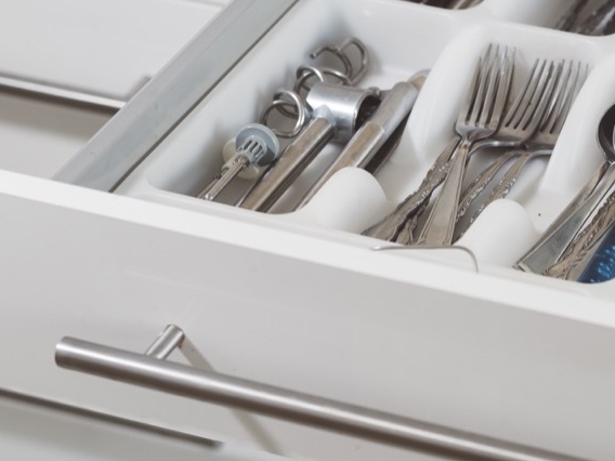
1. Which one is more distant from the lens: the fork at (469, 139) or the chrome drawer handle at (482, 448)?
The fork.
